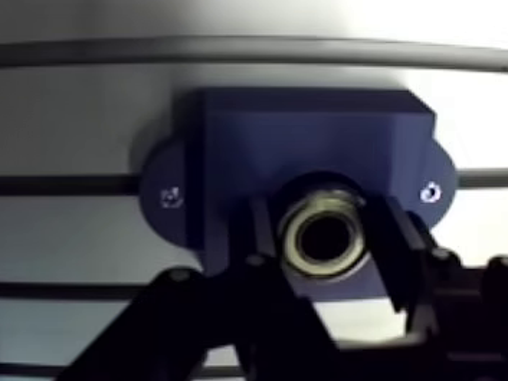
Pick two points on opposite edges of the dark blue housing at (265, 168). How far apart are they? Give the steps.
Real span ≈ 10.1 cm
Edges: (141, 195), (432, 133)
Apparent span = sqrt((432 - 141)^2 + (195 - 133)^2) = 298 px
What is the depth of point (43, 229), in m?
0.206
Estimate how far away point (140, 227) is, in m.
0.208
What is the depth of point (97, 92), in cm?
18.4
